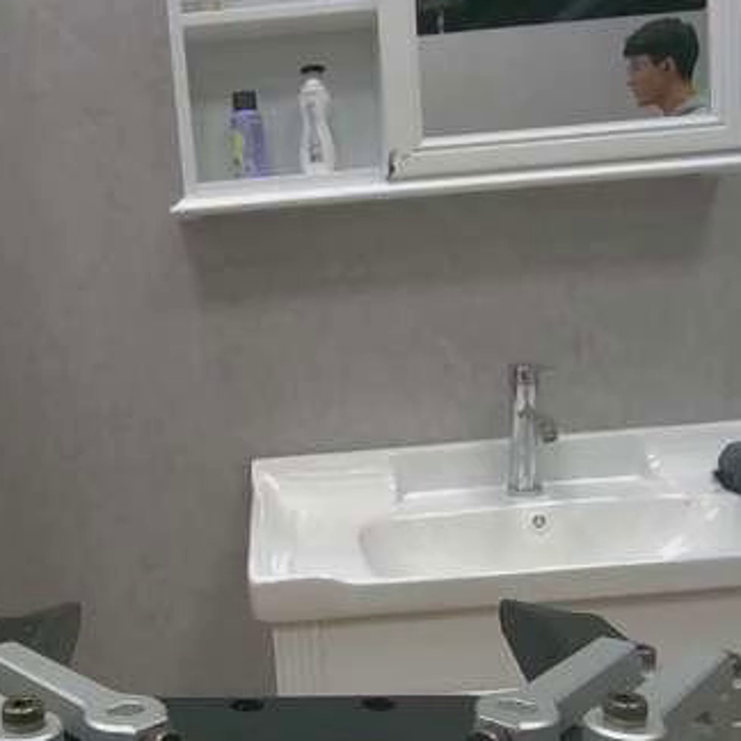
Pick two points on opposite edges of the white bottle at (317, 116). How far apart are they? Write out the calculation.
Physical size ~ 14.8 cm
Opposite edges: (317, 65), (317, 172)
Size in pixels = 172 - 65 = 107 px
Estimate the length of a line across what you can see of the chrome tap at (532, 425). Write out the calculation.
Physical size ~ 19.1 cm
Opposite edges: (530, 495), (535, 365)
Size in pixels = sqrt((535 - 530)**2 + (495 - 365)**2) = 130 px
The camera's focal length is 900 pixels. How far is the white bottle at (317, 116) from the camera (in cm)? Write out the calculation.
Distance = focal length * physical size / size in pixels = 900 * 14.8 / 107 = 124.5 cm
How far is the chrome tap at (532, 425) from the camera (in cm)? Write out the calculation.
Distance = focal length * physical size / size in pixels = 900 * 19.1 / 130 = 132.2 cm
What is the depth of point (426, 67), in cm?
119.8
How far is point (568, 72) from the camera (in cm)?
120.5
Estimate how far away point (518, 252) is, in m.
1.320
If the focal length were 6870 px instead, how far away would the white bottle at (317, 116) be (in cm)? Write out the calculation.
Distance = focal length * physical size / size in pixels = 6870 * 14.8 / 107 = 950.2 cm
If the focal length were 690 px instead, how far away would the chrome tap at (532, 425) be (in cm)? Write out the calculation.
Distance = focal length * physical size / size in pixels = 690 * 19.1 / 130 = 101.4 cm
